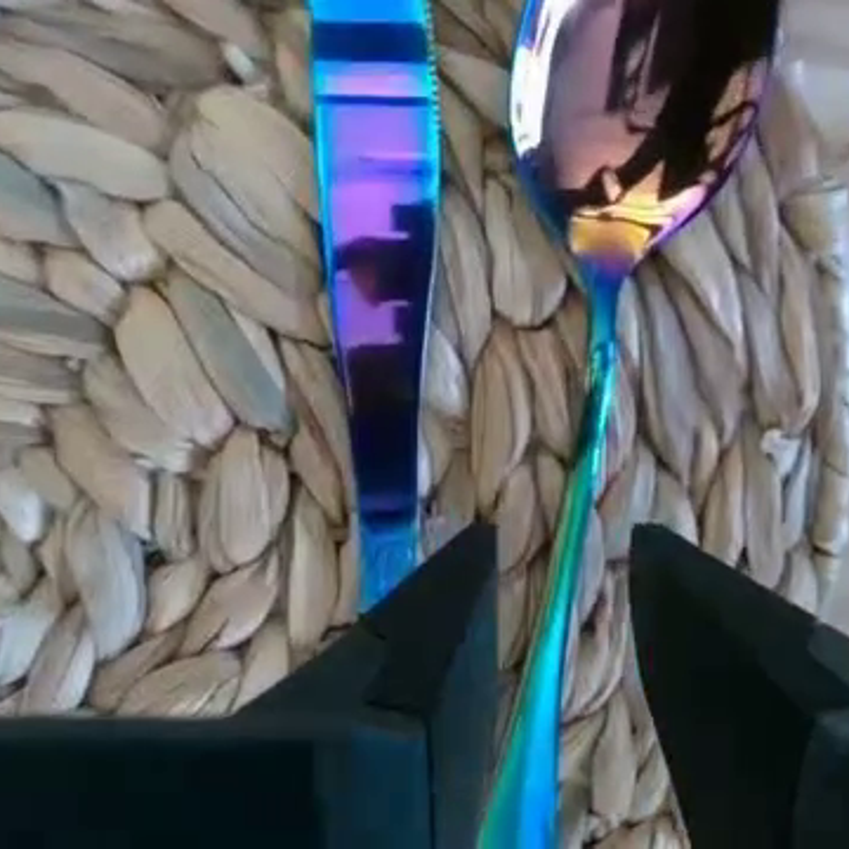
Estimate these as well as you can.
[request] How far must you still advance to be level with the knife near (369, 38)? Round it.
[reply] 4 cm
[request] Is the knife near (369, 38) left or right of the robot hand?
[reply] left
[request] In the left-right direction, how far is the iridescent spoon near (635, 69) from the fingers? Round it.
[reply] 1 cm to the right
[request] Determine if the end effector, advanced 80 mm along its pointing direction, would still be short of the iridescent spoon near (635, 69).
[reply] no
